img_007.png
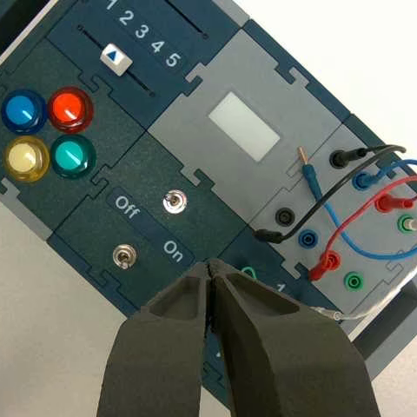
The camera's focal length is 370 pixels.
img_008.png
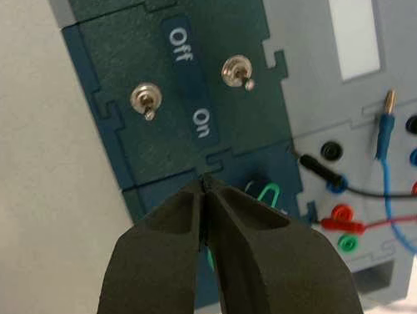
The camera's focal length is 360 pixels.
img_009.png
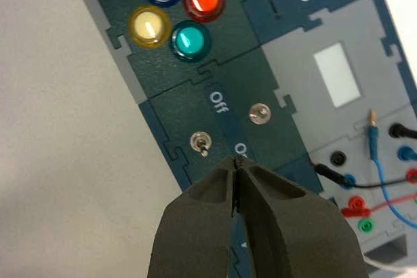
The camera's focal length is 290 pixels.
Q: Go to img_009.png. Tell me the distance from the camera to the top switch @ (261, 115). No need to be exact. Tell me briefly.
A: Close to 24 cm.
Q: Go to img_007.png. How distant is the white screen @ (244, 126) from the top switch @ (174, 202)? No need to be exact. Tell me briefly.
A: roughly 7 cm
